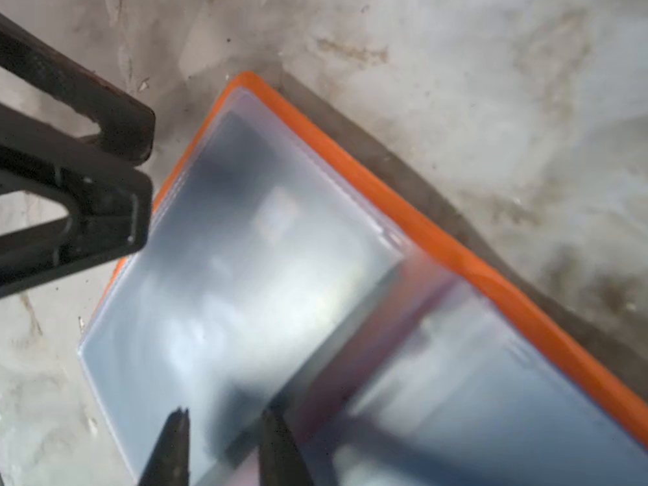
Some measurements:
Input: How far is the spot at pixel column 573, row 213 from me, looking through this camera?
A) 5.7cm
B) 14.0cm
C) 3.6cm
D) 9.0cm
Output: D) 9.0cm
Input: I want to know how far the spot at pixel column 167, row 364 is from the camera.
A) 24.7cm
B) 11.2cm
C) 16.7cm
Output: B) 11.2cm
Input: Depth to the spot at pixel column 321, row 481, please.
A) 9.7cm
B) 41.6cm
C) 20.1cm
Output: A) 9.7cm
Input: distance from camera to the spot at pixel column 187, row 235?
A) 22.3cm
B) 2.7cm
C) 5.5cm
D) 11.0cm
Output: D) 11.0cm
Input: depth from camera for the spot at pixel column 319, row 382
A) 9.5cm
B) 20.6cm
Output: A) 9.5cm
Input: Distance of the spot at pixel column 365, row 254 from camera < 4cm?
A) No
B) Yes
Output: A) No
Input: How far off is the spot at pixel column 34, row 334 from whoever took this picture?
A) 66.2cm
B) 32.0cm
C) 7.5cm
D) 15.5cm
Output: D) 15.5cm
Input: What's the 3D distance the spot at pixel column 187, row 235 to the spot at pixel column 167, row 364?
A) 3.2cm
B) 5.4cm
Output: A) 3.2cm
